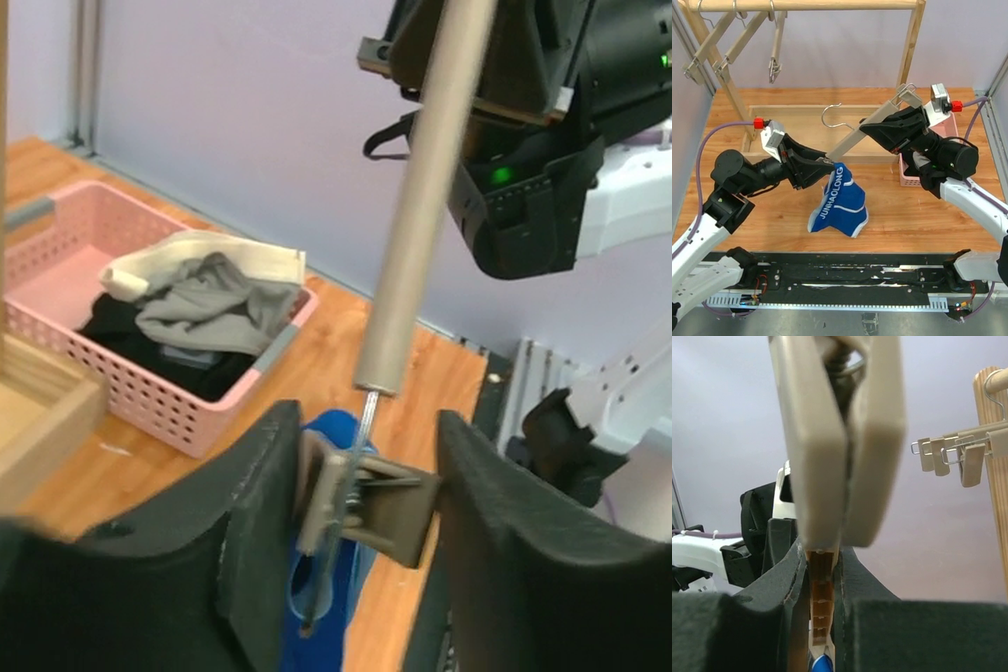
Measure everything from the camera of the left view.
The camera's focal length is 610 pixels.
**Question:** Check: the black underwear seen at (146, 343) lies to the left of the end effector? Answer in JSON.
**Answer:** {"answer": true}

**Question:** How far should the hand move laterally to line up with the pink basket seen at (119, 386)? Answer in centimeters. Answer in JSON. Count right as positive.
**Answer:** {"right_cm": -22.0}

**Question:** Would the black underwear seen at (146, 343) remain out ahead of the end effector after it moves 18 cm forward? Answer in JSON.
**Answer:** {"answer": true}

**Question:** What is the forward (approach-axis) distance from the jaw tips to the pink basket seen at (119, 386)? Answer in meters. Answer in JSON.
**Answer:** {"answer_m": 0.216}

